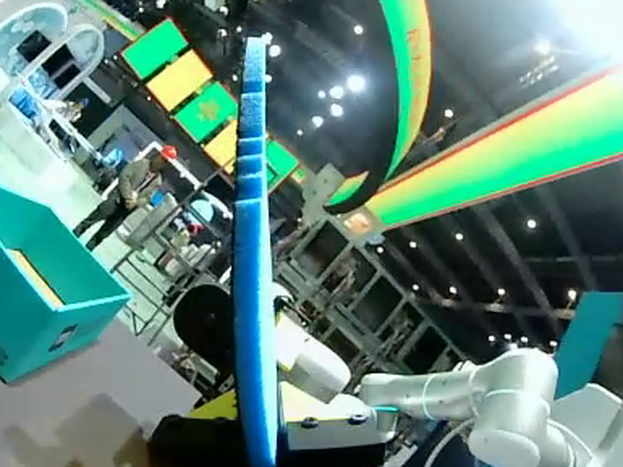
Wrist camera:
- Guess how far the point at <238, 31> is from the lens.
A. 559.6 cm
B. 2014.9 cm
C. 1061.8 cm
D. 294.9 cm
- A
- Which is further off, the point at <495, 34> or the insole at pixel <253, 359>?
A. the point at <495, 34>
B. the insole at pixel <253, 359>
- A
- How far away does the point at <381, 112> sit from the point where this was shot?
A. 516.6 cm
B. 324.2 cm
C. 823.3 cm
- A
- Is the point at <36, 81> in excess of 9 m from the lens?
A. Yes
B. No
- B
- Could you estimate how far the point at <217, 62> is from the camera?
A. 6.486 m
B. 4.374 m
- A
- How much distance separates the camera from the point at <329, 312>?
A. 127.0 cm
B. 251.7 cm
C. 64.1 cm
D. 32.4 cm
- B
